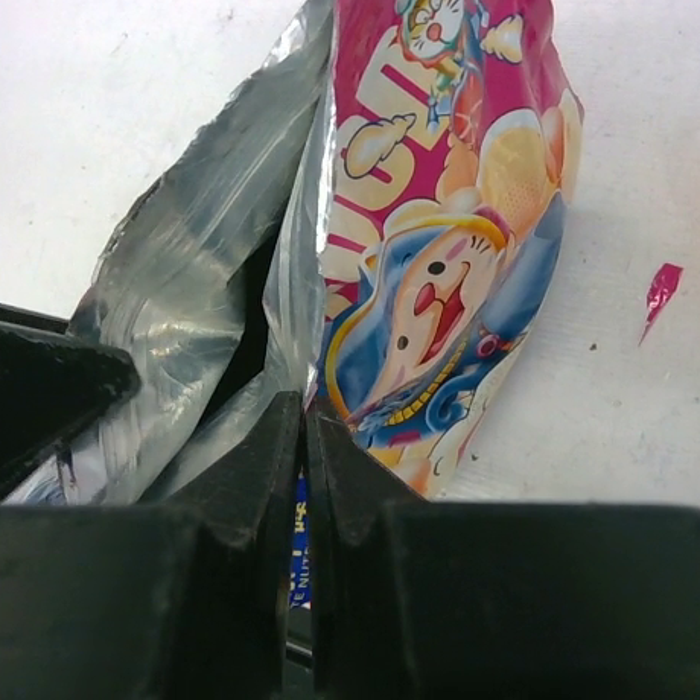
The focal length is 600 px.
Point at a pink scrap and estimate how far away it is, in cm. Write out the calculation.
Position in the image: (664, 285)
Opposite edges: (641, 343), (672, 265)
Size in the image = √((672 - 641)² + (343 - 265)²) = 84 px
Actual size ≈ 5.2 cm
Distance = focal length · actual size / size in the image = 600 · 5.2 / 84 = 37.1 cm
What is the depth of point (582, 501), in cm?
37.6
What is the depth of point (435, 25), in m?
0.146
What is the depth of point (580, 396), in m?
0.380
